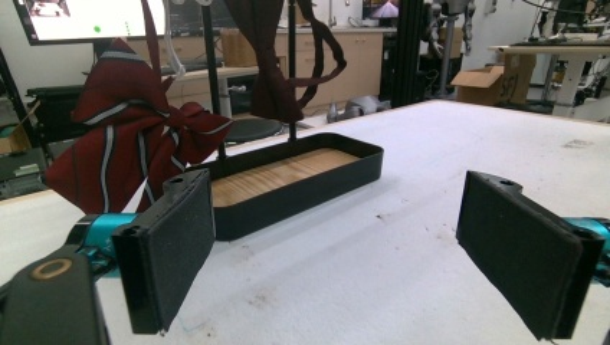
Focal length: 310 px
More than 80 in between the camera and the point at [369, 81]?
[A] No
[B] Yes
B
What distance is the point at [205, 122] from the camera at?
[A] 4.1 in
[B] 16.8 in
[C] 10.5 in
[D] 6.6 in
C
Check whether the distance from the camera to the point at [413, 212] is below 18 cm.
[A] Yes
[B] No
B
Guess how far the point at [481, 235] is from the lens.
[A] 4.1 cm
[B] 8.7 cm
B
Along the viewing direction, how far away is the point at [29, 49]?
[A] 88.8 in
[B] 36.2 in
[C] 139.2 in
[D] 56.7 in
A
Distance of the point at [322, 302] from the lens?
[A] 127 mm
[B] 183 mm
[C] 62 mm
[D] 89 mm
B
